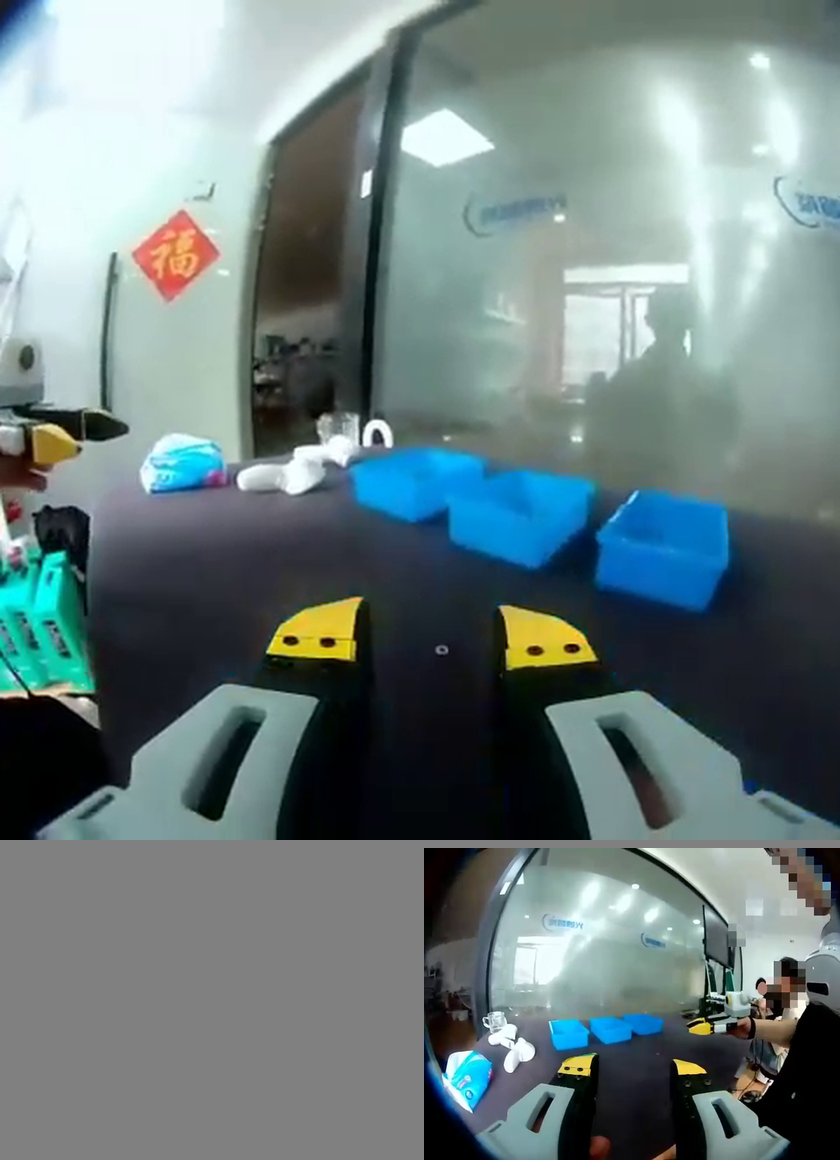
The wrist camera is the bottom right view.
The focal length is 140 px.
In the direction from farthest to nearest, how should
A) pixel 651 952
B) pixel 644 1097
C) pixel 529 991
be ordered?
pixel 651 952, pixel 529 991, pixel 644 1097

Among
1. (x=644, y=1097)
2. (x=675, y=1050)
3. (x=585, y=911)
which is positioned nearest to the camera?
(x=644, y=1097)

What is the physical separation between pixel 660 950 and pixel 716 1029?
31.59 inches

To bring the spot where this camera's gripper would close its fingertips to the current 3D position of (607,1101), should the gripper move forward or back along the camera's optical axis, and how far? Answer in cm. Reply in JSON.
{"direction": "forward", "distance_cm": 7.7}

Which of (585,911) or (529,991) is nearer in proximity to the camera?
(529,991)

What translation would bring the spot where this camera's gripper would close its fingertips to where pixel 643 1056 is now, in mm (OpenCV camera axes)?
(28, 124, 282)

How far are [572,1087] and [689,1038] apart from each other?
0.577 meters

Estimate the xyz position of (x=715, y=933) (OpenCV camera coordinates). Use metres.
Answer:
(0.546, -0.456, 0.751)

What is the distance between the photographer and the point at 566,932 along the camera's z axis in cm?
61.5

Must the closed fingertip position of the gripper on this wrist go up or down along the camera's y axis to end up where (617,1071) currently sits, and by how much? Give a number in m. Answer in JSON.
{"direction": "down", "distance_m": 0.129}

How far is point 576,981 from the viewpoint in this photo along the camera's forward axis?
0.684 m

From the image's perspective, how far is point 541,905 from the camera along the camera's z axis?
495mm

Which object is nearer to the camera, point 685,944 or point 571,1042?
point 571,1042

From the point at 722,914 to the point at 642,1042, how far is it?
88.98 inches

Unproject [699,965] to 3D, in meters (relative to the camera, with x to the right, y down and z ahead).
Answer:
(0.647, -0.360, 1.271)

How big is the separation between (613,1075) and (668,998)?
0.855m

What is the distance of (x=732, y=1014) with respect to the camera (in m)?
0.303

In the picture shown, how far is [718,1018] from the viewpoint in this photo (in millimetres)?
354

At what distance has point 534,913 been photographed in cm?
48.4

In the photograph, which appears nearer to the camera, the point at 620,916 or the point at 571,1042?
the point at 571,1042

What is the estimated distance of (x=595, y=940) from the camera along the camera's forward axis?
71.0cm

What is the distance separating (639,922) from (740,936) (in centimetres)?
233.8

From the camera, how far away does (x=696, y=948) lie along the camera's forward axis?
1225 millimetres

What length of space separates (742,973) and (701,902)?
1582mm

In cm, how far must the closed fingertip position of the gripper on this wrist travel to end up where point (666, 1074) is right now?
23.4

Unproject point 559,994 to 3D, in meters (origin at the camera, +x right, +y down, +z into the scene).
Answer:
(-0.393, -0.035, 0.640)

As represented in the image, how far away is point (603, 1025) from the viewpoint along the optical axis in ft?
1.893
